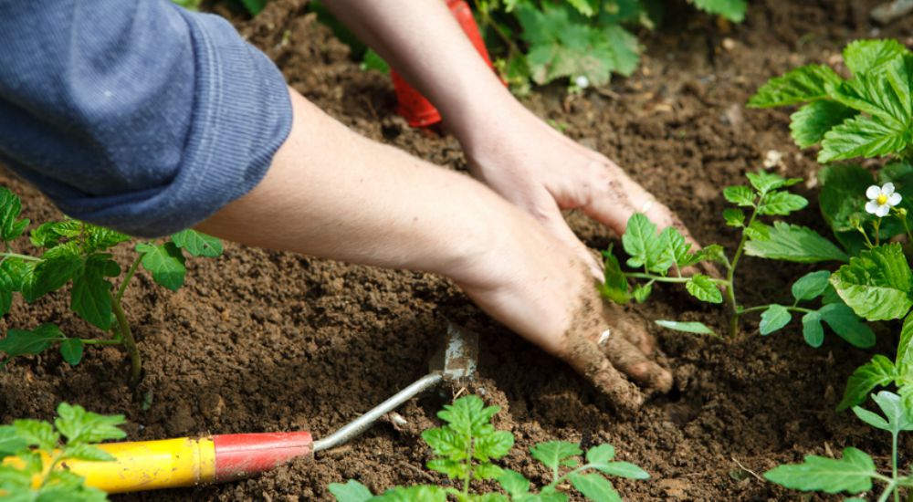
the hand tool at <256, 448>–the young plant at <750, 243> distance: 39.7 cm
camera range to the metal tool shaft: 93.9 cm
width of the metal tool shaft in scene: 0.8 cm
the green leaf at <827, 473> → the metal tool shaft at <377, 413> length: 30.7 cm
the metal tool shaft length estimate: 10.3 cm
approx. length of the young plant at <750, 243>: 19.8 cm
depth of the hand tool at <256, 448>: 90.6 cm
